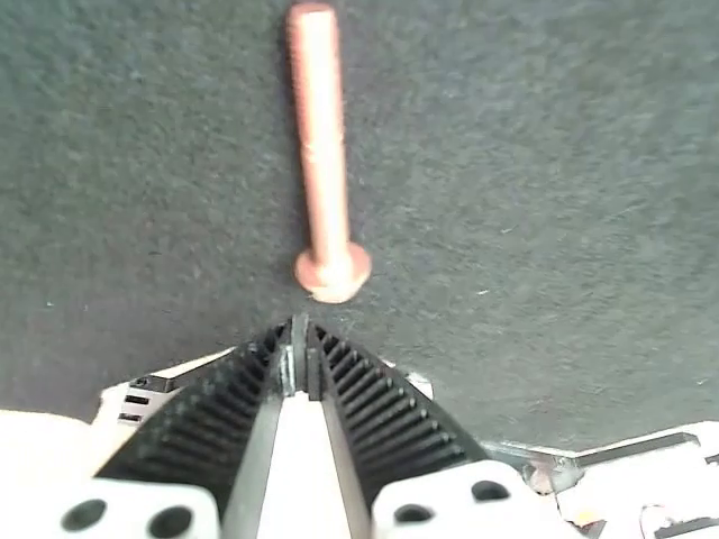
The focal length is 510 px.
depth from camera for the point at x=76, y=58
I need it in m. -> 0.104 m
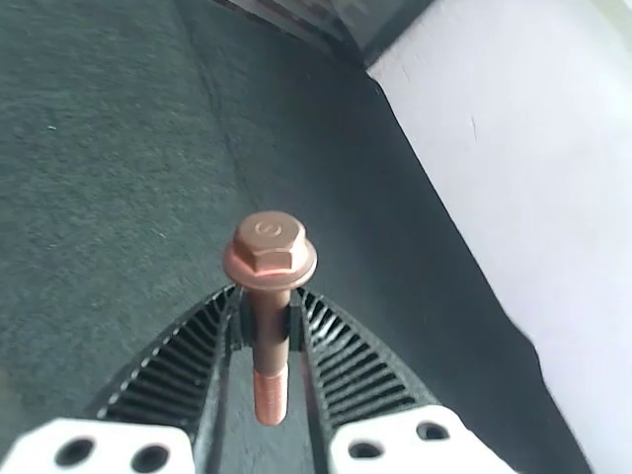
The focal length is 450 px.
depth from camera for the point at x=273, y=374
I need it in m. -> 0.142 m
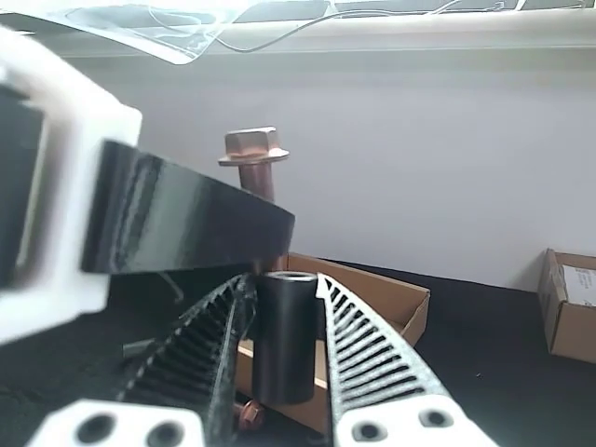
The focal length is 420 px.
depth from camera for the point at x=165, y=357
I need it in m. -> 0.094 m
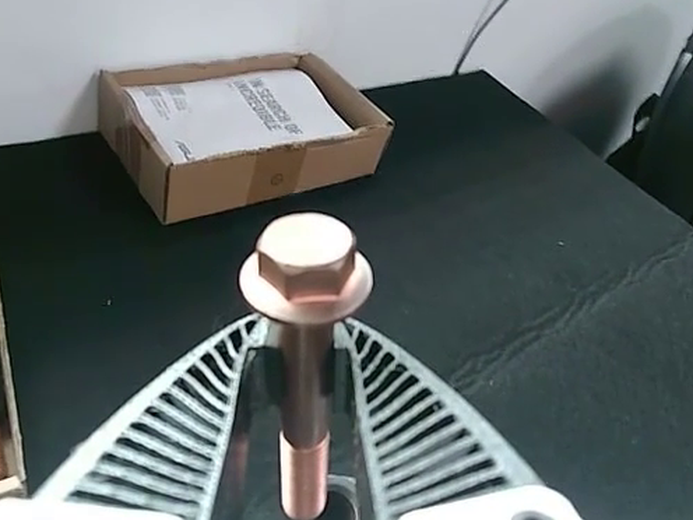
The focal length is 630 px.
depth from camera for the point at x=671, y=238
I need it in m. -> 0.595 m
